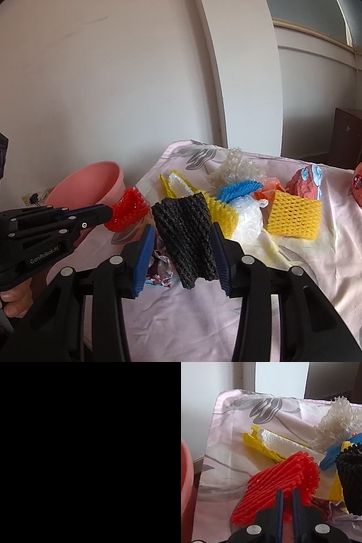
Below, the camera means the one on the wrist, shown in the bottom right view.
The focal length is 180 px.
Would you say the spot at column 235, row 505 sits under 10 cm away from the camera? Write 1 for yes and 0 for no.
0

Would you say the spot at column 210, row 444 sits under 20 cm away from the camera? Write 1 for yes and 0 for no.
0

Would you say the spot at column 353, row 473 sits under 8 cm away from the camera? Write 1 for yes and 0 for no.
0

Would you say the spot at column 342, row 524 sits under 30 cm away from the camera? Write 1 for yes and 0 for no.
1

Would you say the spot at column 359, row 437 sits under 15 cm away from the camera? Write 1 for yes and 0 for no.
0

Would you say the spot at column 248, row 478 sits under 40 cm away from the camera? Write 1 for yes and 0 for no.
1

